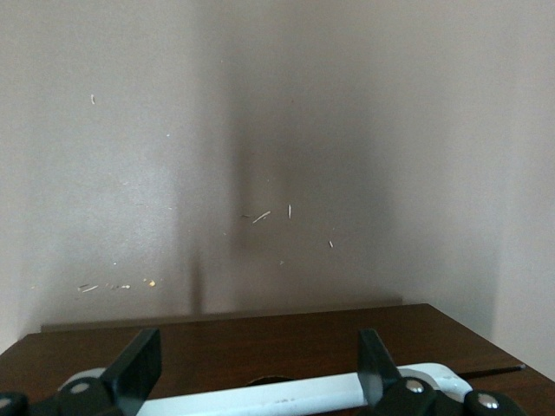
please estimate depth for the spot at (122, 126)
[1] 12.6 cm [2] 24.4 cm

2

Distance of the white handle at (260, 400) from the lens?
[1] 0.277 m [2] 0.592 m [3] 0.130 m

3

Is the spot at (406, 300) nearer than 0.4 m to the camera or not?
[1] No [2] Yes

2

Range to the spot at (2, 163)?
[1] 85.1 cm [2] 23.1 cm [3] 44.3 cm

2

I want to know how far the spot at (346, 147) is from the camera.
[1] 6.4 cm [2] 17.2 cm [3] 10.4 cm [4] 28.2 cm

4

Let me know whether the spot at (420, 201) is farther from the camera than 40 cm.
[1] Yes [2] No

2

